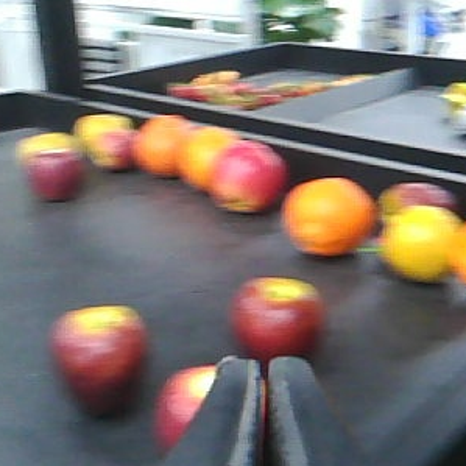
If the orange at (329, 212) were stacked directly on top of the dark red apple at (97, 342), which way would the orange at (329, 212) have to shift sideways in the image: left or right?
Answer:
Left
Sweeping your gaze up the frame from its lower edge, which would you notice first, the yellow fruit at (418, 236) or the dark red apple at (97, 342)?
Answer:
The dark red apple
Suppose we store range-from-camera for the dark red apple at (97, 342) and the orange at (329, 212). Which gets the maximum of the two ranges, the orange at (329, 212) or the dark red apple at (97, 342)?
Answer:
The orange
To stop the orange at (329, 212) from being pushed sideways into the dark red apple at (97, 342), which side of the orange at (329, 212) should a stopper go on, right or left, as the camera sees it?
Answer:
Left
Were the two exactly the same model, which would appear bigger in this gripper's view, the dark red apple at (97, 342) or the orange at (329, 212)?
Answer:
The dark red apple
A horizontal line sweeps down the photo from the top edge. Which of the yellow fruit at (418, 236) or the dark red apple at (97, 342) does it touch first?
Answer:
The yellow fruit
